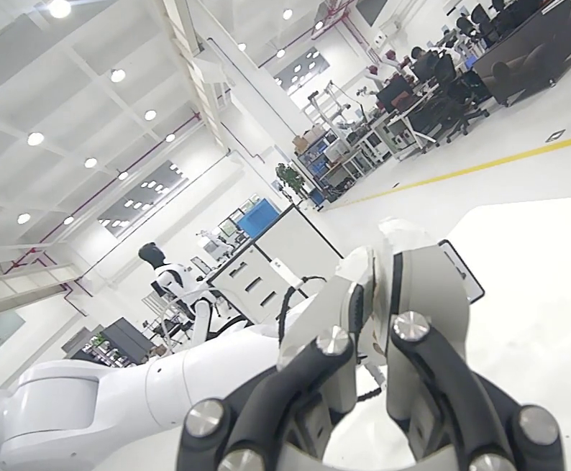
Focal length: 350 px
### Need depth of the surface at [480, 354] from the camera. Tell me briefly.
Roughly 388 mm.

### Tell me the distance from the viewpoint to the surface at [321, 373]. Tell me briefly.
Maybe 79 mm.

### For this image, determine the depth of the surface at [567, 129]. Tell me briefly.
2074 mm.

### Say the depth of the surface at [467, 416]. Tell me briefly.
It's about 61 mm away.

### How far does the camera sit from the surface at [186, 210]? Tell me briefly.
It's roughly 6406 mm from the lens.

### how far away is the surface at [429, 467] from the surface at [480, 354]
Tell me briefly.
It comes to 409 mm.

### The surface at [567, 129] and the surface at [467, 416]: distance? Tell me briefly.
Looks like 2891 mm.

